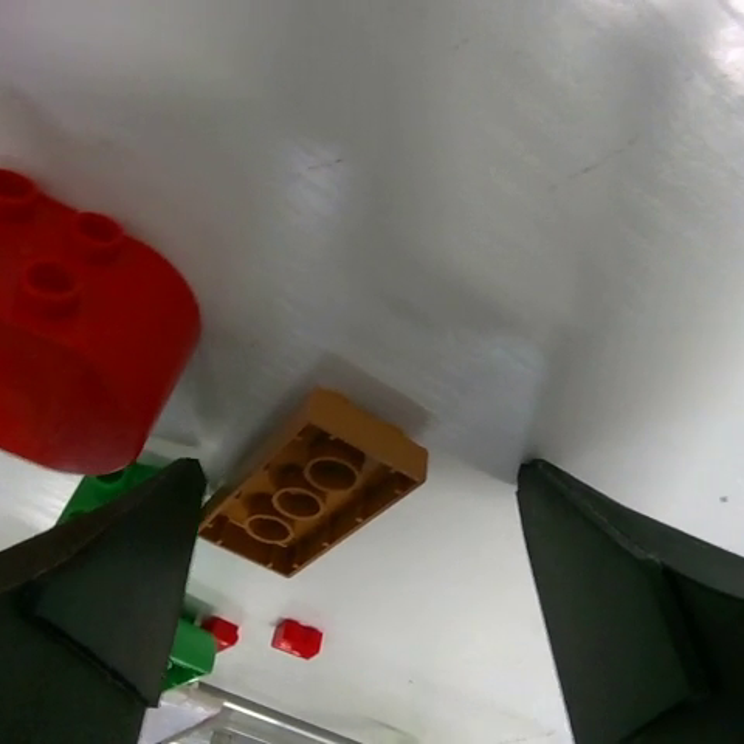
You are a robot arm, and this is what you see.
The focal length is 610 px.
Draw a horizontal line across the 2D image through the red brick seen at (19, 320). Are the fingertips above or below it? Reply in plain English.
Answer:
In the 2D image, the fingertips are below the red brick seen at (19, 320).
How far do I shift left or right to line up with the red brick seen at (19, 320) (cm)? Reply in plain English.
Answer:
5.2 centimetres left, more or less.
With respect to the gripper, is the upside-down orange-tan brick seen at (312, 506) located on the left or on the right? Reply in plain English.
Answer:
The answer is left.
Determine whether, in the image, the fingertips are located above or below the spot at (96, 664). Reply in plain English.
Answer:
The fingertips appear above the spot at (96, 664) in the image.
